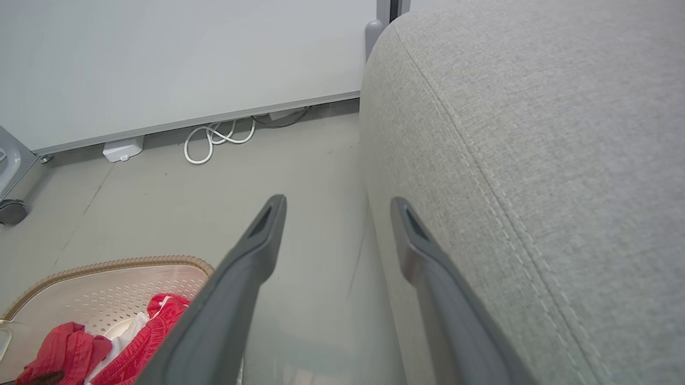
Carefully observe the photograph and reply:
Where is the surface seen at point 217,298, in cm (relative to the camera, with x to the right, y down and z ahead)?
(-3.0, 2.7, 6.4)

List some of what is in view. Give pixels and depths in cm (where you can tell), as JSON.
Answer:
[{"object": "white cable", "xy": [214, 141]}, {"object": "pale partition panel", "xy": [160, 54], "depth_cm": 54.4}]

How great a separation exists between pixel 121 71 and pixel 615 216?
0.80 m

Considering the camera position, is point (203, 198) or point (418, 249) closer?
point (418, 249)

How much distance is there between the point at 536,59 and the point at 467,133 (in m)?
0.08

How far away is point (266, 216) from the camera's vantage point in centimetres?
9.4

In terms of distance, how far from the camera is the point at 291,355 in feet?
1.29

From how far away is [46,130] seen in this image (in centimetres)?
62.8

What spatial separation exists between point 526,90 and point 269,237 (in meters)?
0.18

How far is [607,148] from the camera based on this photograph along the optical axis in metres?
0.12

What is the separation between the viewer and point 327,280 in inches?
18.07

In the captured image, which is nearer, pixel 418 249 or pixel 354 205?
pixel 418 249

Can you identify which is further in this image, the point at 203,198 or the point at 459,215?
the point at 203,198

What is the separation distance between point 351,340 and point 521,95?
1.272ft

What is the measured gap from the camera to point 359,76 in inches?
25.88

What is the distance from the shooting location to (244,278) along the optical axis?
0.234 feet

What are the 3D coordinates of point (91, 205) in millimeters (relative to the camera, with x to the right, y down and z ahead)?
(-608, 35, 620)

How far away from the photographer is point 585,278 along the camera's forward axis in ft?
0.33
